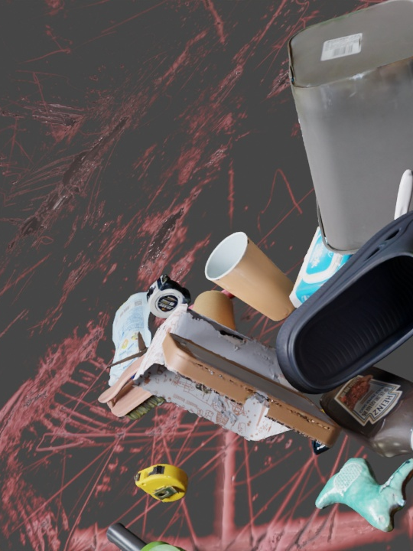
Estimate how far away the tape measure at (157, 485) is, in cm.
89.6
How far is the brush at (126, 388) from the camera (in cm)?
108.3
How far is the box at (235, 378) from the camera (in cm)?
75.7
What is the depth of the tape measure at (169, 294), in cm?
120.8
